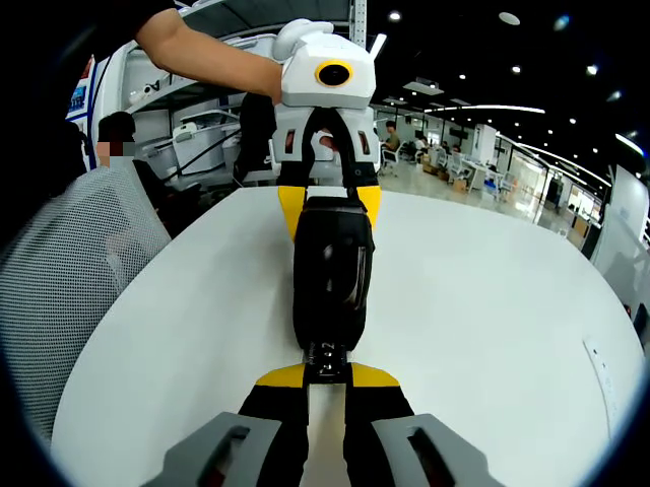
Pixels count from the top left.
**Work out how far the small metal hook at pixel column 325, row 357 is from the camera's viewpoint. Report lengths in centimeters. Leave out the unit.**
12.1

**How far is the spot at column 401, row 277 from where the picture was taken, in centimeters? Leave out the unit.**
21.1

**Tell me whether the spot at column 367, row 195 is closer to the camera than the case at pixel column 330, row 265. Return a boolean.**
false

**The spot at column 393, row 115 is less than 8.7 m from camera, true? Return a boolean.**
true

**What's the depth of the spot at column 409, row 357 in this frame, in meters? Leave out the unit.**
0.135

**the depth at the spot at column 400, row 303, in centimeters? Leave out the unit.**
18.0

